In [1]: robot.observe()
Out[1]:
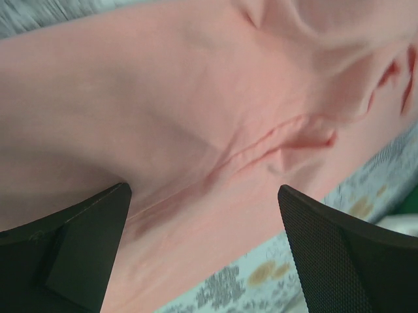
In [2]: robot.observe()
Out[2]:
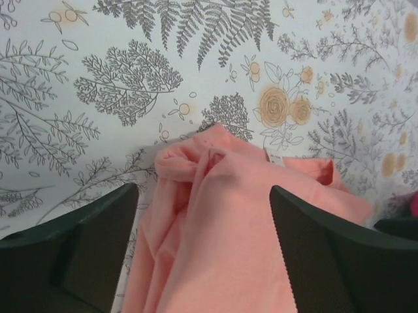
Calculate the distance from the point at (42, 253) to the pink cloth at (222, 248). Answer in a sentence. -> They're about 13.6 cm apart.
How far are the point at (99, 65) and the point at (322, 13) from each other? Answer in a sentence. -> That's roughly 23.8 cm.
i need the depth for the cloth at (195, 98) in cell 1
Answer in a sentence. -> Its depth is about 14.5 cm.
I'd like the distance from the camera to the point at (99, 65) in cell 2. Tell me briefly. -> Maybe 16.9 cm.
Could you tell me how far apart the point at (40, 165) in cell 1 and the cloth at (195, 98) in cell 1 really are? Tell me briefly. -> Straight line: 8.5 cm.
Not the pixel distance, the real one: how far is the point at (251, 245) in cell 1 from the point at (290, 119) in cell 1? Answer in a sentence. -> It comes to 13.1 cm.
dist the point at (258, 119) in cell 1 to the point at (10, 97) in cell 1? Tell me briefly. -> Roughly 13.9 cm.
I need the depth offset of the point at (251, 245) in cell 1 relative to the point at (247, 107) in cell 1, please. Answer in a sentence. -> The point at (251, 245) in cell 1 sits 8.5 cm further back.
